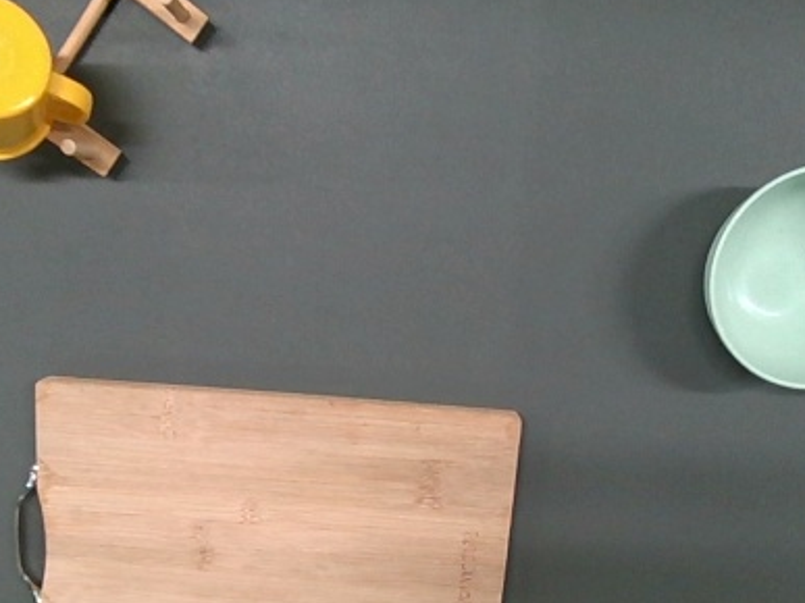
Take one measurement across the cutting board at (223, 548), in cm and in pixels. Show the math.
Real size ≈ 32.7 cm
Edges: (46, 535), (505, 570)
Size in the image = sqrt((505 - 46)^2 + (570 - 535)^2) = 460 px
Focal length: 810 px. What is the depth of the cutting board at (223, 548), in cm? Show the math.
Depth = focal length * real size / size in the image = 810 * 32.7 / 460 = 57.6 cm
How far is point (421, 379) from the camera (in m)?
0.552
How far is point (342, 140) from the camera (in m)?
0.522
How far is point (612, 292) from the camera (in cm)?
53.8
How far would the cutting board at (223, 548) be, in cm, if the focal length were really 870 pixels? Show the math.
Depth = focal length * real size / size in the image = 870 * 32.7 / 460 = 61.8 cm
